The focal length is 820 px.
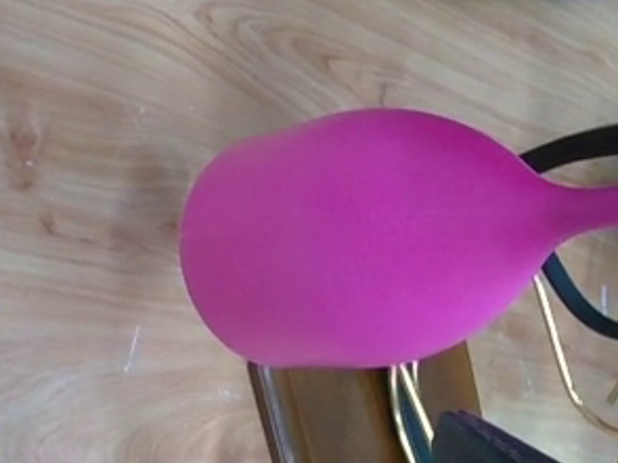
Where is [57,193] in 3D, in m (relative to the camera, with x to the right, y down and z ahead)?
(-0.106, -0.016, 0.338)

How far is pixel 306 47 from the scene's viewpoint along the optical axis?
0.428 meters

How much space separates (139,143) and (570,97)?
314 mm

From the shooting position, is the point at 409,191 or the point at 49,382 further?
the point at 49,382

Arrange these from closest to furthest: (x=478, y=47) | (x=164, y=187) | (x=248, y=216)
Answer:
(x=248, y=216), (x=164, y=187), (x=478, y=47)

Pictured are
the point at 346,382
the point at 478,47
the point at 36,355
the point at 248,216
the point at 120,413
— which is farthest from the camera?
the point at 478,47

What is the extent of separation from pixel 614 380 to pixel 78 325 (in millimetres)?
387

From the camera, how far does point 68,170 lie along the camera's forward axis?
34.3 centimetres

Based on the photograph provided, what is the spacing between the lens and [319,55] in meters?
0.433

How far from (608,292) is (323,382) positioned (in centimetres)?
25.9

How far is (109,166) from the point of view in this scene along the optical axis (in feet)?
1.165

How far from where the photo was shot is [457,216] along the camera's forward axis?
0.674 ft

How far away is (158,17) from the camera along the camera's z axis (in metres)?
0.376

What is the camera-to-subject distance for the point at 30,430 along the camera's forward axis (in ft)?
1.056

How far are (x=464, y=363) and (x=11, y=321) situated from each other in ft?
0.848

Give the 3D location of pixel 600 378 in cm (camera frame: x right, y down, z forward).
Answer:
(19.1, 9.8, 56.2)

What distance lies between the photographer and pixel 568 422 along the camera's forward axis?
539 millimetres

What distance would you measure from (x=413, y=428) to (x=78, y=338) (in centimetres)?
18.0

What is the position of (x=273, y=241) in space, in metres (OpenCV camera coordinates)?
(-0.011, 0.003, 0.232)

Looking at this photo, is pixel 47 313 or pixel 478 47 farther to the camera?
pixel 478 47

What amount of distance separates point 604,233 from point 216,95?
1.008 ft

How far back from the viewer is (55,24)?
13.56 inches

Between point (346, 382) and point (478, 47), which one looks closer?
point (346, 382)
